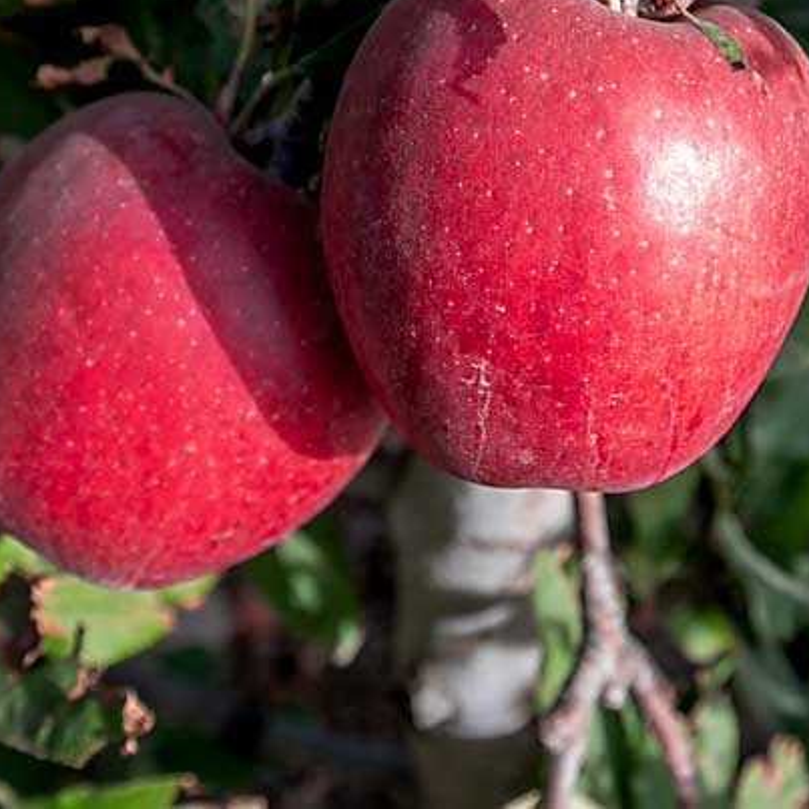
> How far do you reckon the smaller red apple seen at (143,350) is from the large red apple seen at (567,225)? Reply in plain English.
Between the smaller red apple seen at (143,350) and the large red apple seen at (567,225), the distance is 0.082m.
